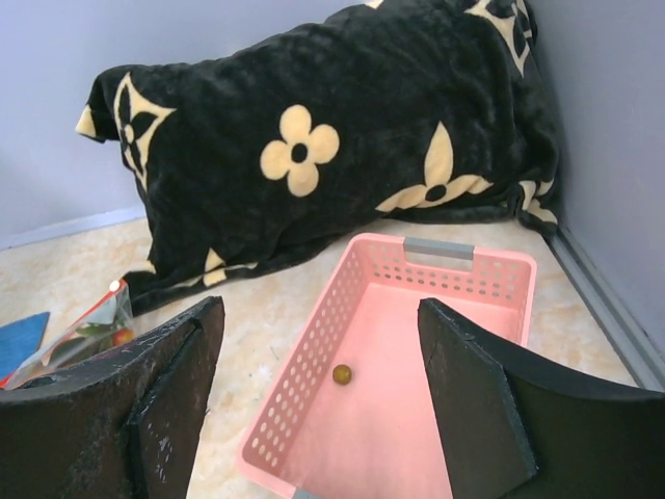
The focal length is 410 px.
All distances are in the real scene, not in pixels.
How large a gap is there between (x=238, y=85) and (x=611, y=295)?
20.66 inches

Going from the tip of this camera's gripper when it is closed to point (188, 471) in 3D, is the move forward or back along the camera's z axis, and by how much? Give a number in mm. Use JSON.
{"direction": "back", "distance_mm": 36}

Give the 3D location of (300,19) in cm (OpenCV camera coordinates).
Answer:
(-4.9, -36.2, 62.6)

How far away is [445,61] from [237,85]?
26.6 centimetres

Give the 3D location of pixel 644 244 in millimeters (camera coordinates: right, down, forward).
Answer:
(326, -8, 421)

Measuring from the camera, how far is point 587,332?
1.433ft

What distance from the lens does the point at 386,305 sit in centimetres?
51.8

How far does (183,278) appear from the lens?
1.998 ft

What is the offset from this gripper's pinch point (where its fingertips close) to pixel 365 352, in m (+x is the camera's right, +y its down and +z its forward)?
(0.042, 0.097, 0.327)

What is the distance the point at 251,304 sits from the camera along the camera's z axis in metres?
0.579

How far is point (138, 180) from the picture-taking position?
597 mm

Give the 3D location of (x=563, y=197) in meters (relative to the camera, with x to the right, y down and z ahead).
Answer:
(0.326, -0.079, 0.569)

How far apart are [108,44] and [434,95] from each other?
1.695 feet

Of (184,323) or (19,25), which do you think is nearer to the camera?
(184,323)

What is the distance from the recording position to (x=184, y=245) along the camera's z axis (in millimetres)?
581

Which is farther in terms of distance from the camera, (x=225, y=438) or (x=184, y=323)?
(x=225, y=438)

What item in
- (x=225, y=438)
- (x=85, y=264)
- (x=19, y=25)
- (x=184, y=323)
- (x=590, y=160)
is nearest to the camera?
(x=184, y=323)

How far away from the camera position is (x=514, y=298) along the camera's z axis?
1.500ft

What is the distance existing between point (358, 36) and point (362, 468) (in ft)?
1.621

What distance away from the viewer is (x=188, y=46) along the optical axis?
2.113 feet

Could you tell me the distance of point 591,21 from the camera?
43.4 cm

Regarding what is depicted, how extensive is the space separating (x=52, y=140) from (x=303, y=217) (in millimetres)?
529

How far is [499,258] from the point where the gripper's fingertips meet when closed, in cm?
33.5

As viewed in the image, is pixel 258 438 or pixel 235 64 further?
pixel 235 64

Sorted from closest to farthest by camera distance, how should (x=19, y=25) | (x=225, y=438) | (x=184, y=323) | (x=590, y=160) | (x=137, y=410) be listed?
(x=137, y=410) → (x=184, y=323) → (x=225, y=438) → (x=590, y=160) → (x=19, y=25)

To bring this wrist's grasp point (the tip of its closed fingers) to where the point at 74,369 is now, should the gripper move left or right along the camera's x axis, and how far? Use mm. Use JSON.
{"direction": "left", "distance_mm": 51}

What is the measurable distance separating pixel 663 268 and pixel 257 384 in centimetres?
45.0
